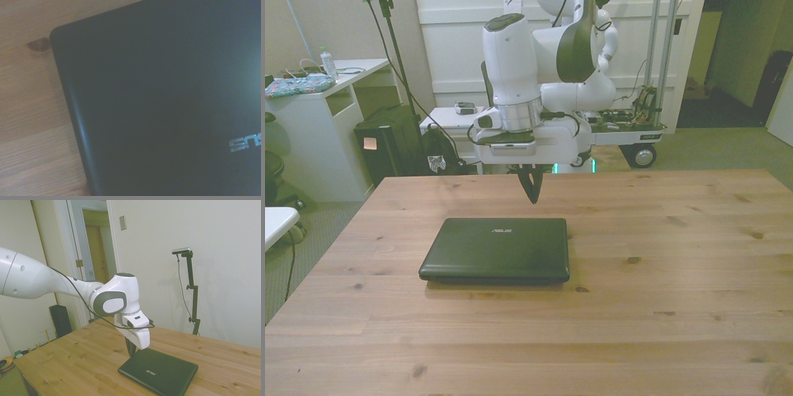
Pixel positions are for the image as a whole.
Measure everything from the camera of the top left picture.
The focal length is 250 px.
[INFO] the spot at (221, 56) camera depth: 22.3 cm.
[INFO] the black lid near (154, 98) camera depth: 22.6 cm.
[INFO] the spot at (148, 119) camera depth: 22.5 cm.
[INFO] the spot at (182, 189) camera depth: 22.0 cm.
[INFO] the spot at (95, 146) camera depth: 23.0 cm.
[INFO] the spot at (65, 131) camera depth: 24.5 cm.
